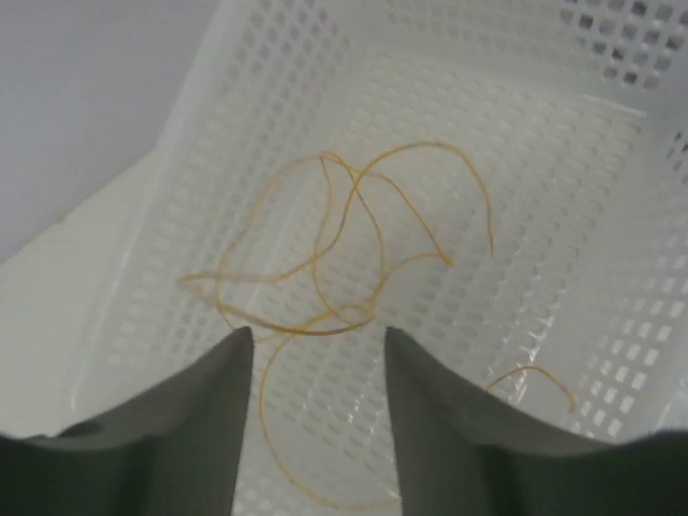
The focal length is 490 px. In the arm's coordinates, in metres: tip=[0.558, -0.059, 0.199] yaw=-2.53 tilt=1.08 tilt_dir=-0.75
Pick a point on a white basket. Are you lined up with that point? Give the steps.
White basket: pixel (572, 89)
Spot straight below the gripper: (419, 359)
Error right in the picture ≈ 0.101 m
Error up in the picture ≈ 0.161 m
Picture right, in the arm's axes = (cos(yaw), sin(yaw)) = (cos(-2.53), sin(-2.53)) = (-0.819, -0.574)
Picture up, in the arm's axes = (-sin(yaw), cos(yaw)) = (0.574, -0.819)
Move = error right × picture right + error up × picture up = 0.101 × (-0.819, -0.574) + 0.161 × (0.574, -0.819) = (0.010, -0.190) m
New position = tip + move = (0.558, -0.059) + (0.010, -0.190) = (0.568, -0.249) m
Distance to move = √(0.010² + (-0.190)²) = 0.190 m
Lined up (within 0.02 m)? 0.190 ≥ 0.02, so no
